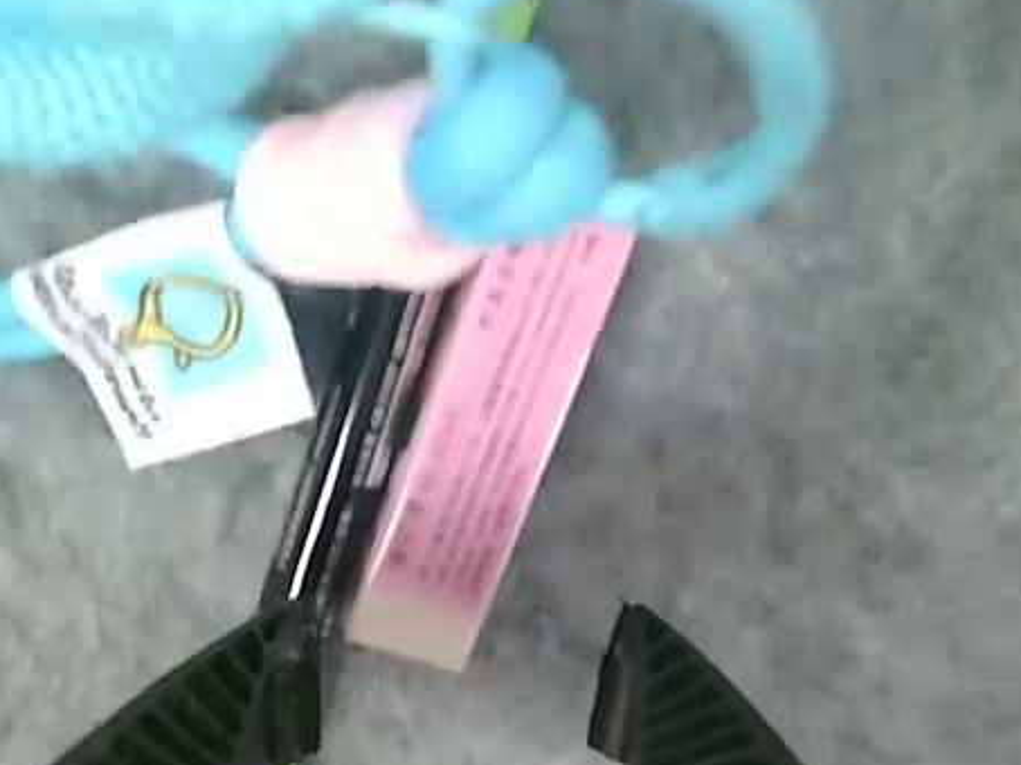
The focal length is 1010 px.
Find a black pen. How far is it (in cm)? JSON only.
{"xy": [345, 473], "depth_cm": 12.7}
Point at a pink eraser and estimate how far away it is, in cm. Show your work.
Location: (491, 473)
Edges: (422, 410), (547, 461)
Size in the image = sqrt((547 - 422)^2 + (461 - 410)^2) = 135 px
Physical size ≈ 1.6 cm
Depth = focal length * physical size / size in the image = 1010 * 1.6 / 135 = 12.0 cm
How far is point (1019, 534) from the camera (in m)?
0.141
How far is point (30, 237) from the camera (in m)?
0.126
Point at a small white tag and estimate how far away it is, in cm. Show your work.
Location: (154, 343)
Edges: (121, 230), (208, 448)
Size in the image = sqrt((208 - 121)^2 + (448 - 230)^2) = 235 px
Physical size ≈ 2.9 cm
Depth = focal length * physical size / size in the image = 1010 * 2.9 / 235 = 12.5 cm
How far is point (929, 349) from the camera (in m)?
0.134
